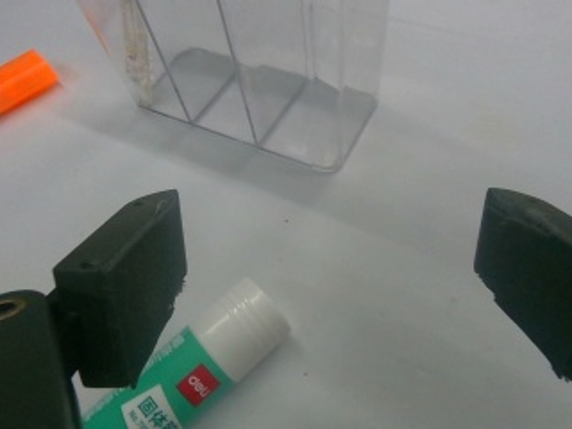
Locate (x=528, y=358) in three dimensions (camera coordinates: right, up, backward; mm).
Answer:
(85, -51, -132)

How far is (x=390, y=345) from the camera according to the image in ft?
0.460

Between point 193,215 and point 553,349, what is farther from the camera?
point 193,215

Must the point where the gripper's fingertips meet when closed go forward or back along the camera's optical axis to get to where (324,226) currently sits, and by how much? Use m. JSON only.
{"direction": "forward", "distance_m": 0.058}

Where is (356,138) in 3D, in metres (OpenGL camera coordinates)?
(0.036, 0.038, -0.194)

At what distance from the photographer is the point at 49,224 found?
7.36 inches

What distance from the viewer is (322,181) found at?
0.602 feet

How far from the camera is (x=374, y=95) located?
19.7 cm

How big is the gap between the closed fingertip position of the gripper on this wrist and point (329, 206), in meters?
0.064

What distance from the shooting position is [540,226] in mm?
76

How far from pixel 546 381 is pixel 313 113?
0.128 meters

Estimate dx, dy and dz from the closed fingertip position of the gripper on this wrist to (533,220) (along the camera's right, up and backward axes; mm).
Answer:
(37, 5, 34)

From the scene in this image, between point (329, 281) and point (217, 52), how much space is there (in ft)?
0.332

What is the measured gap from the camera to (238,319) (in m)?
0.128

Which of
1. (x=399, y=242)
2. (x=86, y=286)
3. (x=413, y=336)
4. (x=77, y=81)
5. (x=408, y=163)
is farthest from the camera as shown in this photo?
(x=77, y=81)

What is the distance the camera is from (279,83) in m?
0.151

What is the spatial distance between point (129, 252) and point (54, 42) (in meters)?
0.267

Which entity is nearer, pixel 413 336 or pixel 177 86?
pixel 413 336

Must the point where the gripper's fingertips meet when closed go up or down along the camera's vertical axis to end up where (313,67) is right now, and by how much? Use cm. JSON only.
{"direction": "up", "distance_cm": 5.9}

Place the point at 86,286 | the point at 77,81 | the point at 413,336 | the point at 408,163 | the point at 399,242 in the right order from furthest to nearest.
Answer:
the point at 77,81
the point at 408,163
the point at 399,242
the point at 413,336
the point at 86,286

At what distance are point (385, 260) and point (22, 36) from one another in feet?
0.958

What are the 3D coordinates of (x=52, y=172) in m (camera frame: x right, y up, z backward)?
(-0.120, 0.022, -0.204)

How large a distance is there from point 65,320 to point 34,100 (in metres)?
0.222

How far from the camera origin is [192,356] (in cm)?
12.2

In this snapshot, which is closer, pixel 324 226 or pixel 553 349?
pixel 553 349

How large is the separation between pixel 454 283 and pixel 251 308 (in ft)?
0.264

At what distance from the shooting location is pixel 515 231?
8.2cm
